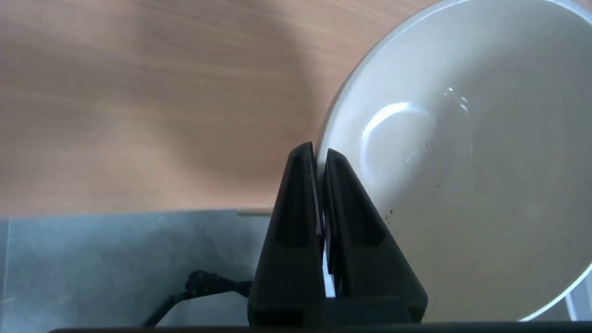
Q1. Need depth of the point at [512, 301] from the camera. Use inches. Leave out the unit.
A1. 5.8

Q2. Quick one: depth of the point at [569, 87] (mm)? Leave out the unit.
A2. 140

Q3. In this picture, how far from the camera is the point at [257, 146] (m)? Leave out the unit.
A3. 0.210

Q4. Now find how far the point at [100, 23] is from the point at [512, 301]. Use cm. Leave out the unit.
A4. 26.8

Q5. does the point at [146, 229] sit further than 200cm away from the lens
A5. No

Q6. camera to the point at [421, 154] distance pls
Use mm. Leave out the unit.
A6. 172

